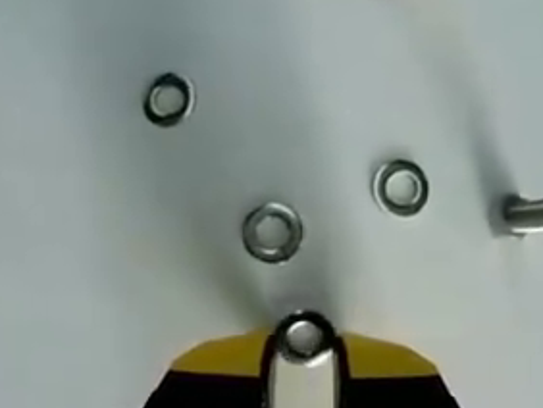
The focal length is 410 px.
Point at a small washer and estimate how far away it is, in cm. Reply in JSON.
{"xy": [399, 183], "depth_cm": 13.0}
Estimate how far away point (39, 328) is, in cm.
12.1
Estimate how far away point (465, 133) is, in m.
0.133
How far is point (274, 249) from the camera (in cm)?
12.6
